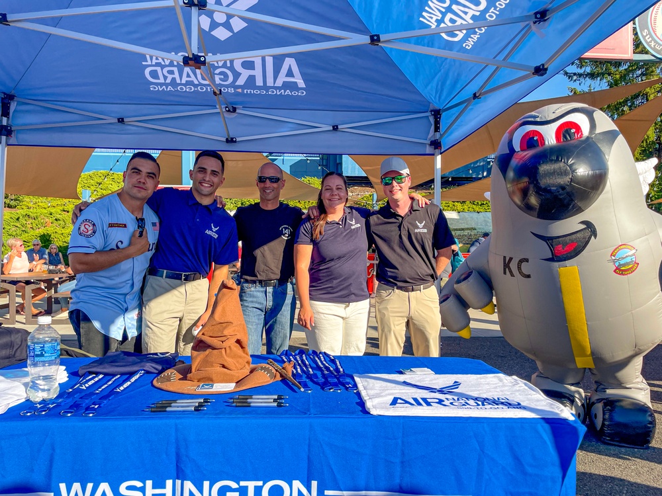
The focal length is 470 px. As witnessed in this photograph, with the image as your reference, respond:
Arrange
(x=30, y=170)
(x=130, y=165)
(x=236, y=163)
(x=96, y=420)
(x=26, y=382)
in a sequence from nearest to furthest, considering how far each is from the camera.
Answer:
(x=96, y=420), (x=26, y=382), (x=130, y=165), (x=30, y=170), (x=236, y=163)

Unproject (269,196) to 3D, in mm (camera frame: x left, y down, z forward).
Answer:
(421, -354, 3174)

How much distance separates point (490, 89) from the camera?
3.54 meters

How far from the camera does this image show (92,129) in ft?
14.4

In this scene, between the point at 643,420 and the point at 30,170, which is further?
the point at 30,170

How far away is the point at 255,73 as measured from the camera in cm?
380

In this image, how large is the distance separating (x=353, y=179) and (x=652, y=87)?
9.71 m

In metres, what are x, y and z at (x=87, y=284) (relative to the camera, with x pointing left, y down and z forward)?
(1.32, 0.20, 2.53)

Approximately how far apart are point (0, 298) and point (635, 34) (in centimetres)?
1791

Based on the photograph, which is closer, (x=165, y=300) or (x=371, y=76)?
(x=165, y=300)

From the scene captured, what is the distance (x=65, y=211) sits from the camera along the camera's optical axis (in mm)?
13805

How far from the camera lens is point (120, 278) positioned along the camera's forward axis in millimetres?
2555

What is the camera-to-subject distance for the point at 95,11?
2.74 metres

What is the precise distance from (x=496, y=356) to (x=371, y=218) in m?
3.15

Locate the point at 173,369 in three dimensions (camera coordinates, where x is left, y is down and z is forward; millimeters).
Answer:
(639, 494, 1895)

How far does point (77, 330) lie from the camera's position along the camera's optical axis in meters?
2.53

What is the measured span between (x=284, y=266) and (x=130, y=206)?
3.36 feet

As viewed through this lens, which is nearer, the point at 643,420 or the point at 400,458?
the point at 400,458

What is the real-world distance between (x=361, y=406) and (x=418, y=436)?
21 centimetres

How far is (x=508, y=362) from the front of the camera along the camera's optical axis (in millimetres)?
5094

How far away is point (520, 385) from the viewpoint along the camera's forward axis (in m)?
1.82

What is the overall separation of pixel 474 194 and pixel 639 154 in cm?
544

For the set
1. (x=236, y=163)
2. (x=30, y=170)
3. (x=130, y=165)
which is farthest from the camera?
(x=236, y=163)
